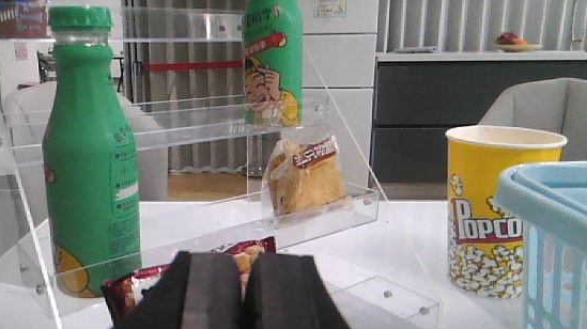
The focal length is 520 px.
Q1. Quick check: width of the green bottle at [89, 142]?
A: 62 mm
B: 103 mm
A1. A

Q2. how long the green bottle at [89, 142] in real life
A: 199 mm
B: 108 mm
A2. A

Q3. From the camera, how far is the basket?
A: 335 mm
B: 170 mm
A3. A

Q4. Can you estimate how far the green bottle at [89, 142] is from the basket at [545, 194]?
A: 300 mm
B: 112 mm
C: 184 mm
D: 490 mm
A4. A

